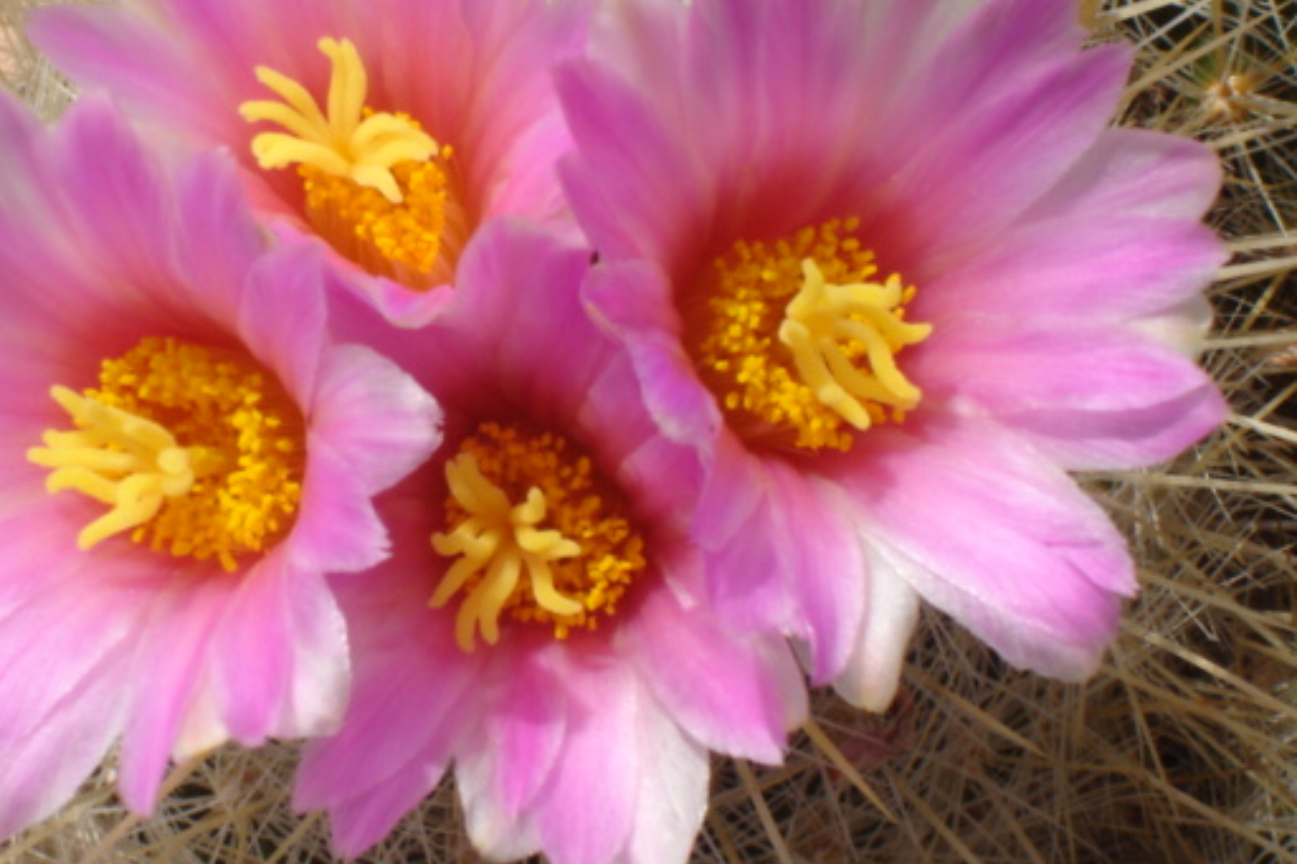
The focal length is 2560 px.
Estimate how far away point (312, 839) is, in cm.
14.4
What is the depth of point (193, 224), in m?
0.11
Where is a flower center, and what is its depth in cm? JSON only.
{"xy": [181, 452], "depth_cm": 11.4}
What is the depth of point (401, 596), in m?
0.12
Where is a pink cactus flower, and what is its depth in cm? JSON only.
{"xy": [895, 287], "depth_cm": 11.6}
